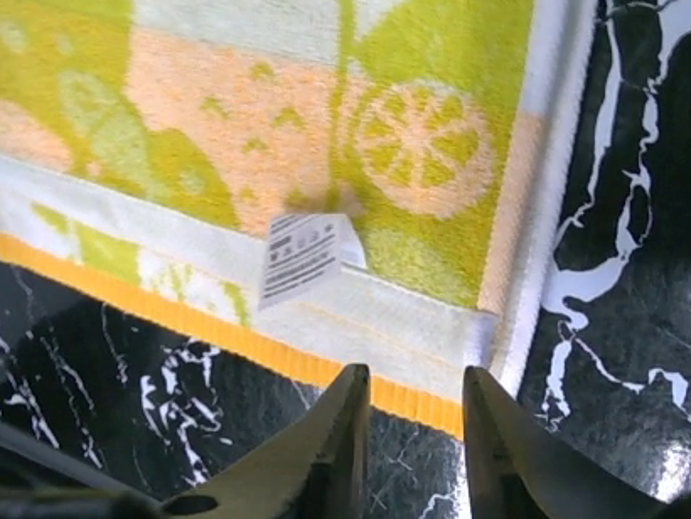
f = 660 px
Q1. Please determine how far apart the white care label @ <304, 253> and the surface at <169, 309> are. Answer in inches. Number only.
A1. 3.7

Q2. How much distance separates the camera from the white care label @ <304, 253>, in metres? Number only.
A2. 0.190

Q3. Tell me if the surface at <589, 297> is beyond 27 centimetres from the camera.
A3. No

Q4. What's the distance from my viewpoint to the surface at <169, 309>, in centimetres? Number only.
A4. 26.3

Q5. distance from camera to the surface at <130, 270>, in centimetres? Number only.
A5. 26.4

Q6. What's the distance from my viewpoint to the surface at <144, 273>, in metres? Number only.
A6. 0.260

